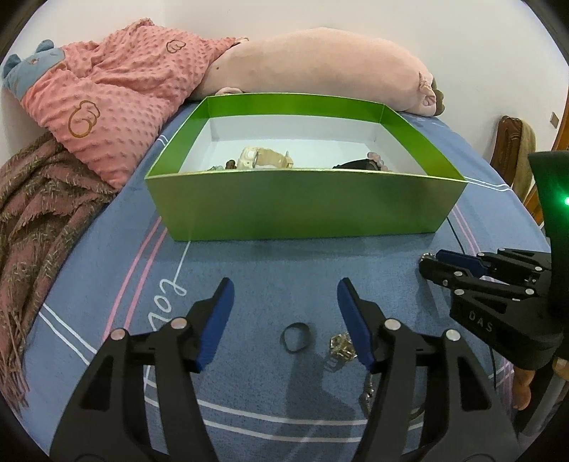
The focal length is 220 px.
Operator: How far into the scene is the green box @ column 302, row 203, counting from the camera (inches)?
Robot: 6.2 inches.
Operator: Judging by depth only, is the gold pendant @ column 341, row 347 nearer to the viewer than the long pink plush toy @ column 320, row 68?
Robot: Yes.
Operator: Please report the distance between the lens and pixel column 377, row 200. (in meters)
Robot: 0.161 meters.
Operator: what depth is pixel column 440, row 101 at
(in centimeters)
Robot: 49.0 centimeters.
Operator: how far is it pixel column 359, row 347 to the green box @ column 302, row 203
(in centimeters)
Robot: 10.8 centimeters.
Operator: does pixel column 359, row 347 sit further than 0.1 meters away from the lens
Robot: No.
